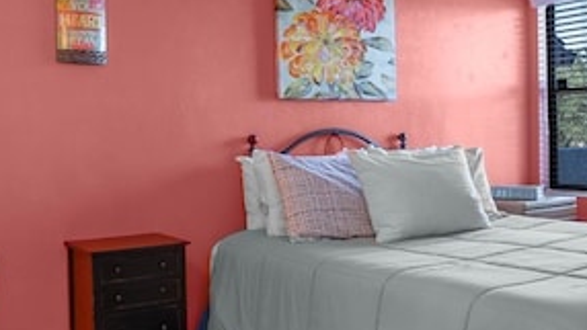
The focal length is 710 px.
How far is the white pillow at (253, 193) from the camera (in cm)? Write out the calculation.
Endpoints: (247, 155), (257, 230)
Actual size: about 35.4 cm
Size in the image = sqrt((257 - 247)^2 + (230 - 155)^2) = 76 px
Distance = focal length * actual size / size in the image = 710 * 35.4 / 76 = 330.7 cm
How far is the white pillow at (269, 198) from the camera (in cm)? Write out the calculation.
Endpoints: (263, 150), (274, 236)
Actual size: about 38.9 cm
Size in the image = sqrt((274 - 263)^2 + (236 - 150)^2) = 87 px
Distance = focal length * actual size / size in the image = 710 * 38.9 / 87 = 317.5 cm
